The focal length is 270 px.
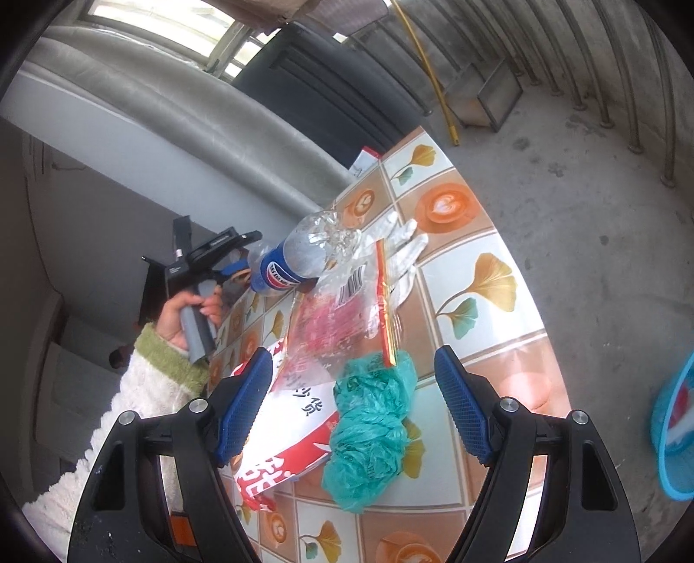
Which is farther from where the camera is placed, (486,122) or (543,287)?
(486,122)

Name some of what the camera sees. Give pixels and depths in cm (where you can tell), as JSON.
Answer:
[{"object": "clear zip bag", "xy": [342, 312]}, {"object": "blue basket", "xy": [676, 433]}, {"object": "Pepsi bottle", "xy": [299, 255], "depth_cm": 31.2}, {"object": "crumpled teal plastic bag", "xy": [368, 433], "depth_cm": 15.0}, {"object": "red-and-white snack bag", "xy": [286, 441], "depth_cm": 20.3}]

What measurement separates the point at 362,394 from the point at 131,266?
2609 mm

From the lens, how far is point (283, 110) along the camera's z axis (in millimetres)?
681

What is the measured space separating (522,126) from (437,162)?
32.16 inches

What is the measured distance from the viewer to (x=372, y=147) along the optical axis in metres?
0.811

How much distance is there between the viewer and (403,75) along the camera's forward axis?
1.019 m

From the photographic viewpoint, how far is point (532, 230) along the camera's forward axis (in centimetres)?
58.5

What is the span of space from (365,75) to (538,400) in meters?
0.867

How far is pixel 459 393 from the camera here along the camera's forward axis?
8.5 cm

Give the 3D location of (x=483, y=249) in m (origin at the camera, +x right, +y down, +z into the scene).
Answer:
(0.108, -0.029, 0.194)

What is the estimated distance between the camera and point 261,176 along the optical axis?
0.767 metres

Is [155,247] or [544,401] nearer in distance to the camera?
[544,401]

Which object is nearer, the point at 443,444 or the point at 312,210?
the point at 443,444

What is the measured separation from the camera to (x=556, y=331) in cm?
45.6

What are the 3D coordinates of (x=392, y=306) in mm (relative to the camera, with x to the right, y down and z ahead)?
(37, 18, 226)

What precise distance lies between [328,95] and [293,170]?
10.77 inches

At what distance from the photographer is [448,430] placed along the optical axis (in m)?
0.146
